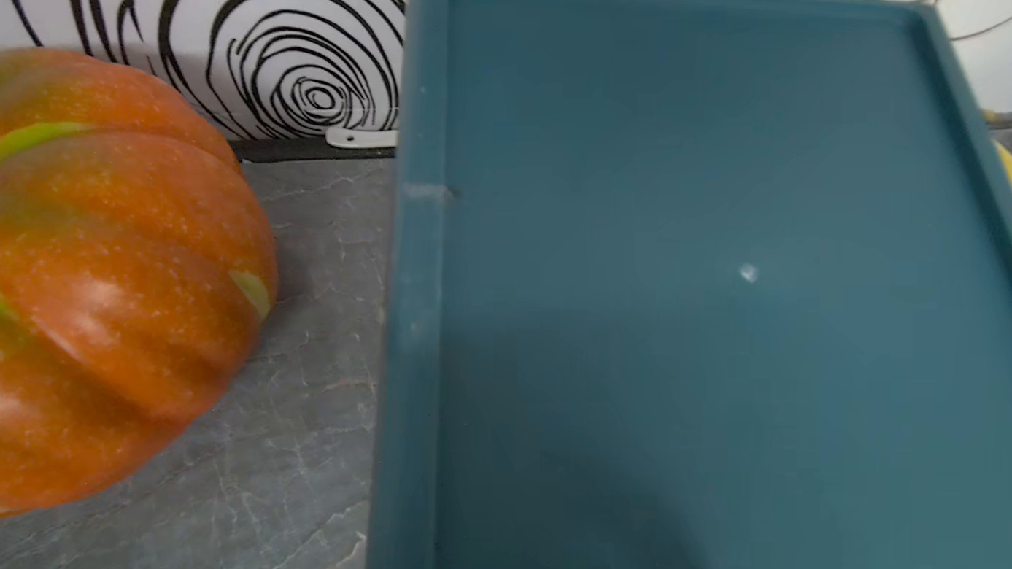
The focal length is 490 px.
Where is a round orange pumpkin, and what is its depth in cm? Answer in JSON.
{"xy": [46, 333], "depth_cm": 19.7}
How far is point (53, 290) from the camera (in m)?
0.20
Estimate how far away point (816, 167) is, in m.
0.15
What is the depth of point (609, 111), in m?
0.14
